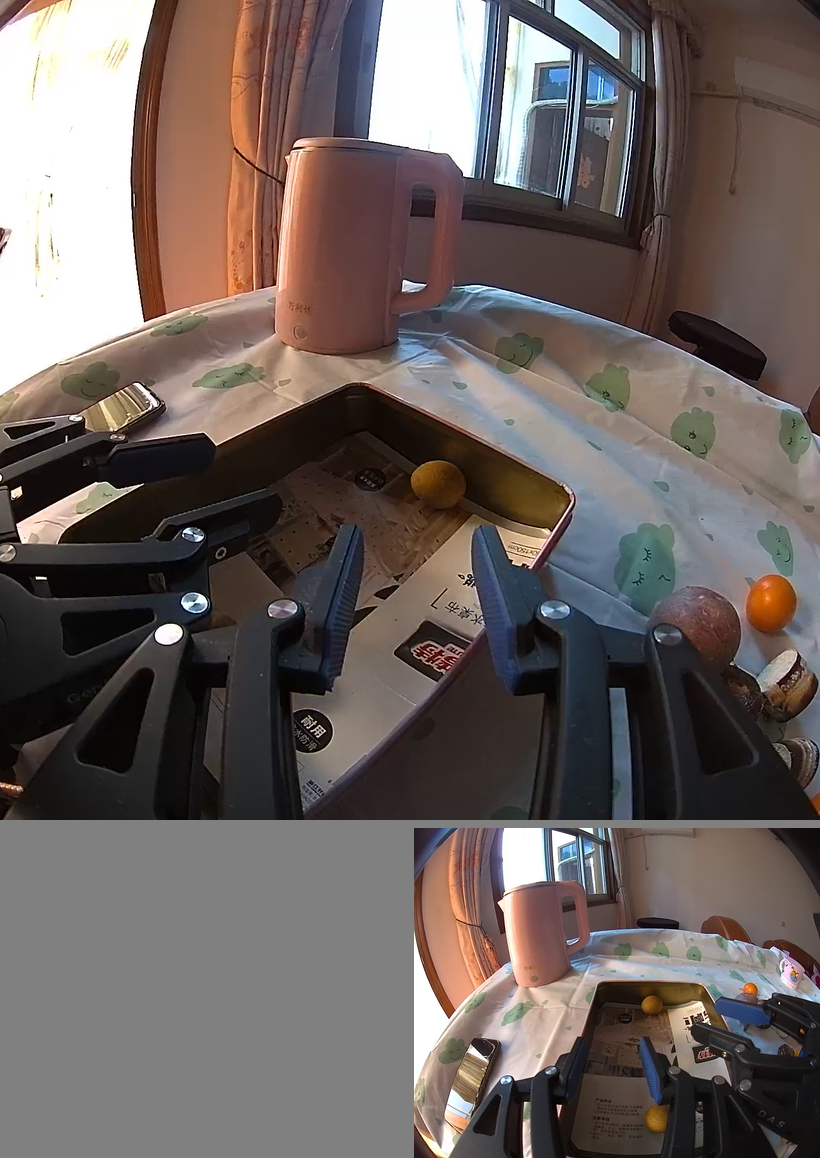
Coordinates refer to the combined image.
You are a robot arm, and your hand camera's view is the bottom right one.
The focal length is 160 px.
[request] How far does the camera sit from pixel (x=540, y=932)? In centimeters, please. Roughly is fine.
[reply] around 25 cm
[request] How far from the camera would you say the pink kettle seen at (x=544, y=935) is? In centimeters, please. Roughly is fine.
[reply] around 26 cm
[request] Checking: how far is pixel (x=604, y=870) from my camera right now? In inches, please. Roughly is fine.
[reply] around 63 in
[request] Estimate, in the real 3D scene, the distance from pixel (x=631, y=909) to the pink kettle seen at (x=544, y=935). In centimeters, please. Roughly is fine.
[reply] around 236 cm
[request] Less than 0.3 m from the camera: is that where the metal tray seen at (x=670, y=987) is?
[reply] yes
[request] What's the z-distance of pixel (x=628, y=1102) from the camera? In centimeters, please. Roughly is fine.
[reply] around 12 cm
